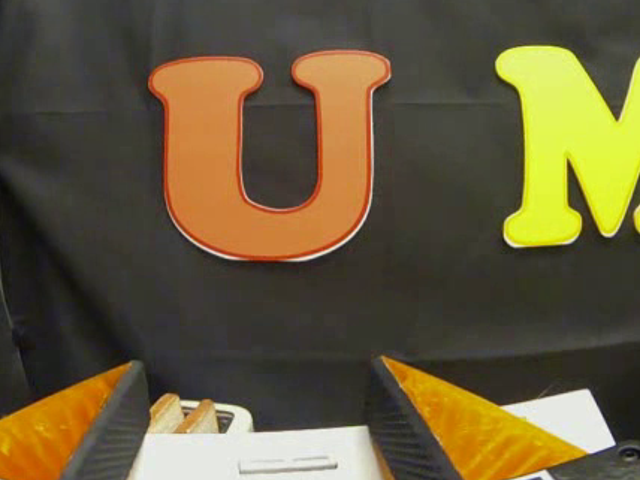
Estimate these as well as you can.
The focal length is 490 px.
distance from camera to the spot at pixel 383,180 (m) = 0.61
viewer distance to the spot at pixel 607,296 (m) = 0.61
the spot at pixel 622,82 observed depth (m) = 0.56
